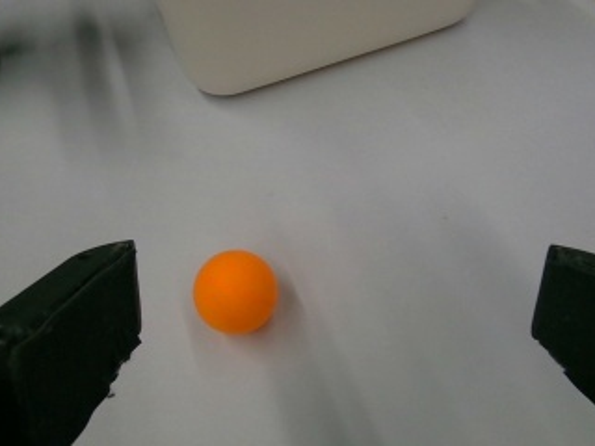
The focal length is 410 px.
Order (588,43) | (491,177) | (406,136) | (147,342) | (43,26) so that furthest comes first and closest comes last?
(43,26) > (588,43) > (406,136) > (491,177) > (147,342)

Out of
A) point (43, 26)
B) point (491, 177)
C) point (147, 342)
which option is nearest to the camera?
point (147, 342)

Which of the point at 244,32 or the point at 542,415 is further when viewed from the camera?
the point at 244,32

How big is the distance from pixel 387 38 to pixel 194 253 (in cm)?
21.3

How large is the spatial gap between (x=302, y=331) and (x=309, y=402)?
0.033 metres

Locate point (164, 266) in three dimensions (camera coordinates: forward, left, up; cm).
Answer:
(22.6, 7.4, -2.4)

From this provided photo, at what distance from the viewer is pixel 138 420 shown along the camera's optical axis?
185 mm

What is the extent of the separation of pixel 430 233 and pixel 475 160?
64 mm

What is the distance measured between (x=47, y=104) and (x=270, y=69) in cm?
17.3

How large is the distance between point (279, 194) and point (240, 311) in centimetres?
8.9

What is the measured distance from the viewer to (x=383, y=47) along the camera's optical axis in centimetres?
31.4

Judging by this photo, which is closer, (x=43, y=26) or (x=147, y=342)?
(x=147, y=342)

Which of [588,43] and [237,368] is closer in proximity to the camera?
[237,368]

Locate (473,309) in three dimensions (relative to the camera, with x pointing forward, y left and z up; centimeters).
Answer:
(20.4, -8.9, -4.4)

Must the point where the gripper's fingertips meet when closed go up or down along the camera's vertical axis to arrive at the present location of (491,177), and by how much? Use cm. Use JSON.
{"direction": "up", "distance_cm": 3.5}

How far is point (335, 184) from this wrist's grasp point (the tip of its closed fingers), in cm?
14.2

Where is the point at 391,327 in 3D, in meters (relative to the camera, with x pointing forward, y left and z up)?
(0.201, -0.047, -0.052)

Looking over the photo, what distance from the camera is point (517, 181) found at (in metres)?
0.246

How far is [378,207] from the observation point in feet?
0.787

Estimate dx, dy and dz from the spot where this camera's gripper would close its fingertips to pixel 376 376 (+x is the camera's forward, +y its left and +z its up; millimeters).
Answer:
(78, -29, -66)

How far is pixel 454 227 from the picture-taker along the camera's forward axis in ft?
0.755

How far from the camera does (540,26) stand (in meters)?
0.326

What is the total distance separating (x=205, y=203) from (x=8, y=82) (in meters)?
0.213

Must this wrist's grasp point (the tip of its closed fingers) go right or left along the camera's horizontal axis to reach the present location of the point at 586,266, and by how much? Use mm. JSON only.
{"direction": "right", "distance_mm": 44}

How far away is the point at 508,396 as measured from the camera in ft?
0.597

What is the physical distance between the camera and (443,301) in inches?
8.15

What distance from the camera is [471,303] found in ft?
0.676
